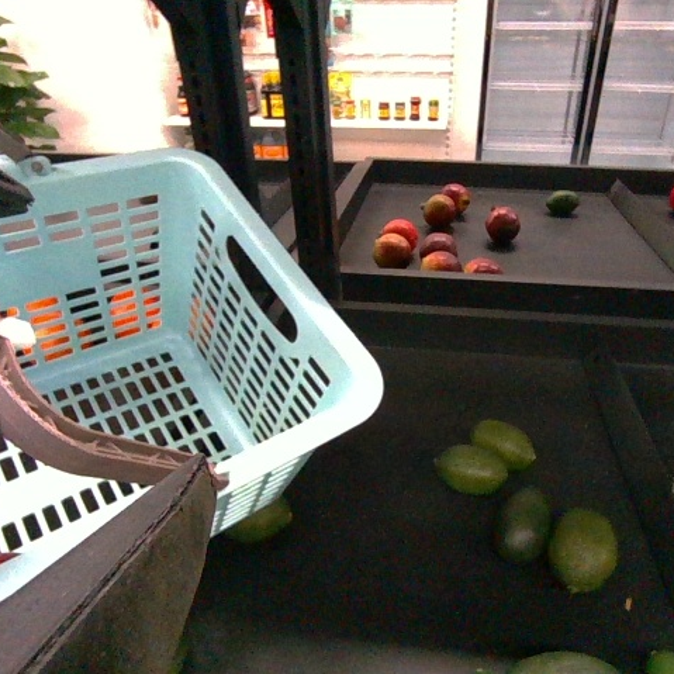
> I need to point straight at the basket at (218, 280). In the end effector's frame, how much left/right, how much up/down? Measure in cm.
The gripper should go 14.9 centimetres to the left and 11.9 centimetres down.
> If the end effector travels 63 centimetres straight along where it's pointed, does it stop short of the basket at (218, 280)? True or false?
false
